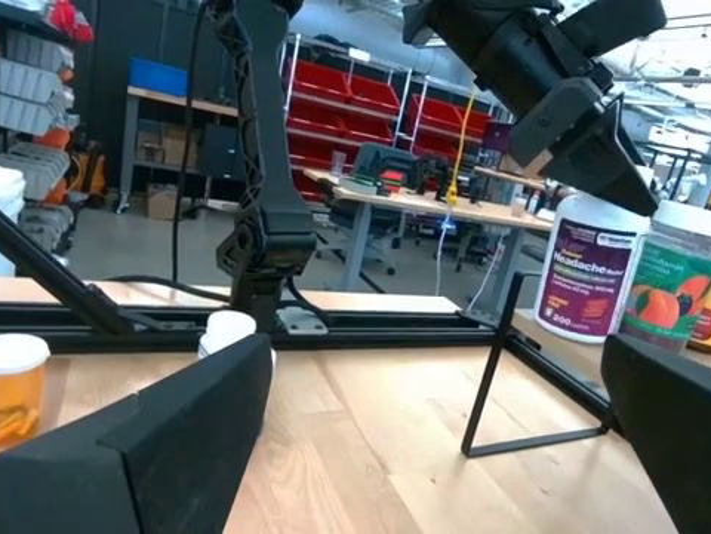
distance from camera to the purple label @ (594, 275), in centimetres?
33.2 cm from the camera.
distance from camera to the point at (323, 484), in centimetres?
36.4 cm from the camera.
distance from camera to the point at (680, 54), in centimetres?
463.7 cm from the camera.
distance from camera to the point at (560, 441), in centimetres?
47.7 cm from the camera.
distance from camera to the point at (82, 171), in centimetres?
347.5 cm from the camera.
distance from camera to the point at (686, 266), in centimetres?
33.6 cm from the camera.
